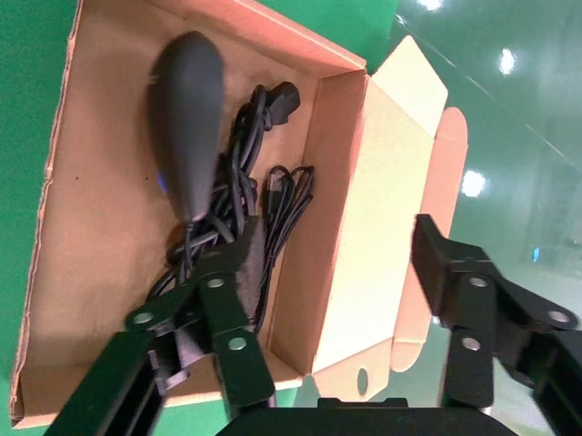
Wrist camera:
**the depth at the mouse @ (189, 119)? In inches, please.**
The mouse @ (189, 119) sits about 9 in away.

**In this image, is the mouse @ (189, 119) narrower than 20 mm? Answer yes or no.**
No.

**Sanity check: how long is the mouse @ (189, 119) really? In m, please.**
0.11 m, roughly.

